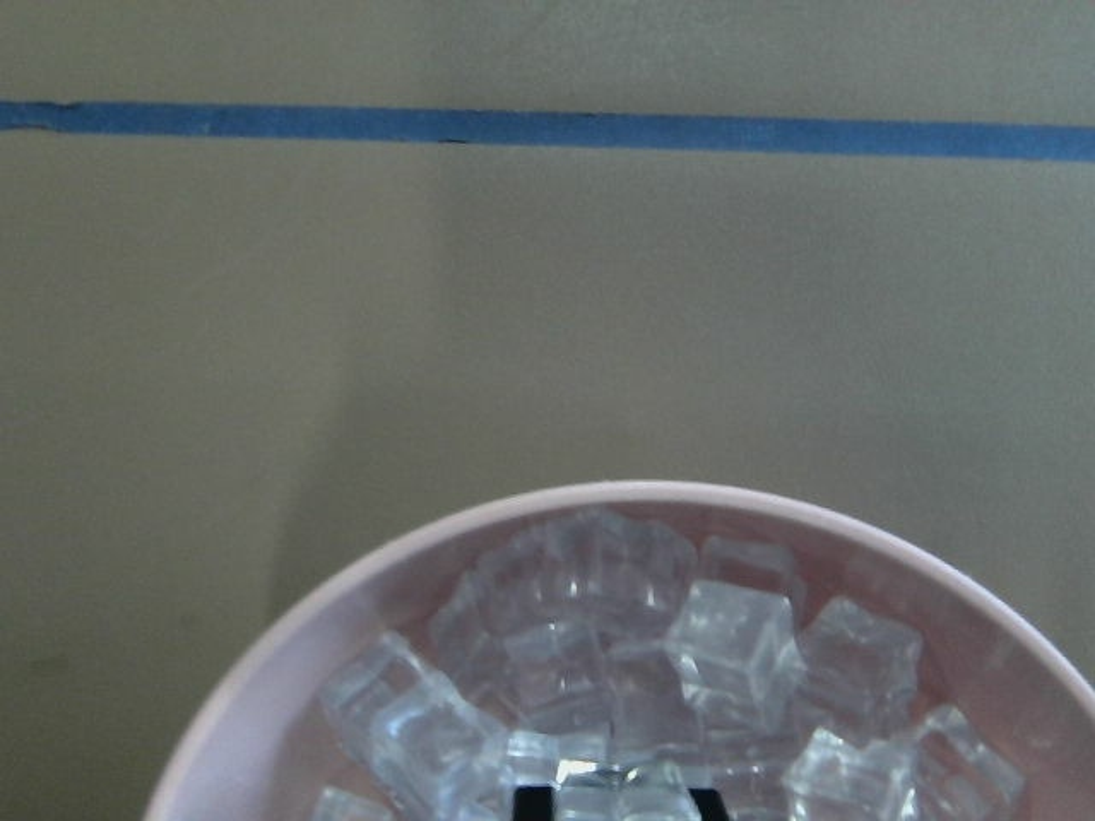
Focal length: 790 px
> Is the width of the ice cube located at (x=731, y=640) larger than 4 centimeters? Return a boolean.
false
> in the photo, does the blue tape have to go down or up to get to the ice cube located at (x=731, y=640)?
down
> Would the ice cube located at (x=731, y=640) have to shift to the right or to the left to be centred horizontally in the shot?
left
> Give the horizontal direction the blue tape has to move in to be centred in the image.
left
